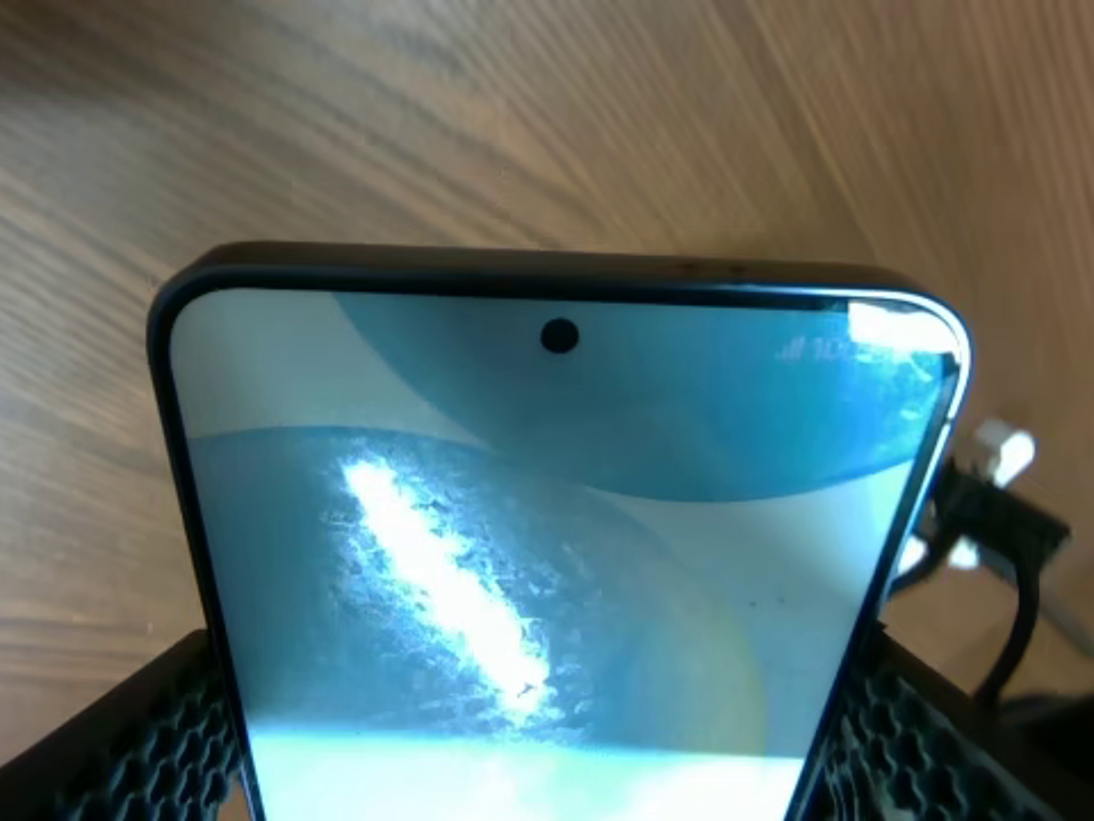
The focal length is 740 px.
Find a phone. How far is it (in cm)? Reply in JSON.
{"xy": [552, 468], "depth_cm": 7.2}
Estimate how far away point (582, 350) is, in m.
0.066
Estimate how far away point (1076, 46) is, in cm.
35.5
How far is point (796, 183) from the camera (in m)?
0.339
